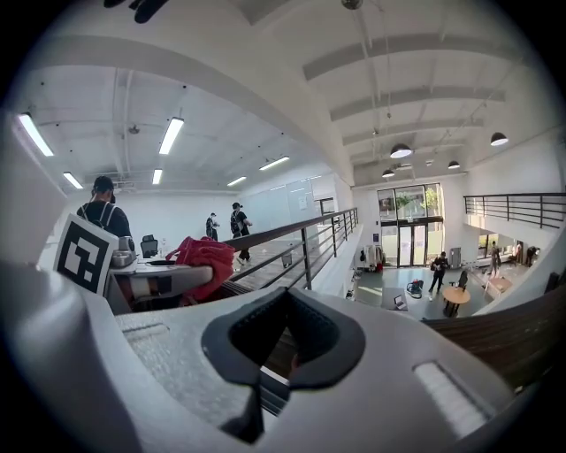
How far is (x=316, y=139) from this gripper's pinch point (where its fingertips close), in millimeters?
2214

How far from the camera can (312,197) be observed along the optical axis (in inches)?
185.98

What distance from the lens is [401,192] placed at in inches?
211.21

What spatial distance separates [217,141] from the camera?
3414mm

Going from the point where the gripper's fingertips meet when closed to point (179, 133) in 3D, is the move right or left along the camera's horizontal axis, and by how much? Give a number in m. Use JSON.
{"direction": "left", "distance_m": 2.794}

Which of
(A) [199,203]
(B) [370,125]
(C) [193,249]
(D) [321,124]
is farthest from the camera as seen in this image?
(A) [199,203]

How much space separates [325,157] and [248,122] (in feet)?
7.55

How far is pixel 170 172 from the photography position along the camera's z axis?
13.276 feet

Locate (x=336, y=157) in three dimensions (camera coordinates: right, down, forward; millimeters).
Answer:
(1243, -1637, 3070)

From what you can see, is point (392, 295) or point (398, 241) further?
point (398, 241)

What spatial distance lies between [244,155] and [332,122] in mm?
3296

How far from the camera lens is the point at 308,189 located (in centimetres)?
476.1

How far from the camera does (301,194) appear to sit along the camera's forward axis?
491.4cm

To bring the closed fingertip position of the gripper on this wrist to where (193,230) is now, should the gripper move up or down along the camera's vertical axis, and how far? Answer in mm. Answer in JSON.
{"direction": "down", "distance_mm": 294}

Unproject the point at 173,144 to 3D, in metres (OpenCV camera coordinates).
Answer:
(-3.287, -2.259, 2.836)

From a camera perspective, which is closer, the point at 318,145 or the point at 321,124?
the point at 318,145

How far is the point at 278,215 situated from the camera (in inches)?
217.04

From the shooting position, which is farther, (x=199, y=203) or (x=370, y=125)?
(x=199, y=203)

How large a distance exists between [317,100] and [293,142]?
6.659 ft

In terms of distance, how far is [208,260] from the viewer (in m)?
0.16

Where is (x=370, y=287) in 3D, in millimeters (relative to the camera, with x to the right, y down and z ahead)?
(3653, 2821, 4939)

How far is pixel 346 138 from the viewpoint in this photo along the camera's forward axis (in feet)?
13.05

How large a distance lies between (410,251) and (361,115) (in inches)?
267.43

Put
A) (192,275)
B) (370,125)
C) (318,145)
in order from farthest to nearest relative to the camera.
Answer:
1. (370,125)
2. (318,145)
3. (192,275)

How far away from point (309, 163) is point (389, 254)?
20.235ft

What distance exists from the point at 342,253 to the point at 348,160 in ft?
13.08

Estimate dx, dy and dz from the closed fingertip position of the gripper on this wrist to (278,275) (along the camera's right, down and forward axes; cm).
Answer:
(-7.1, 39.5, 97.3)
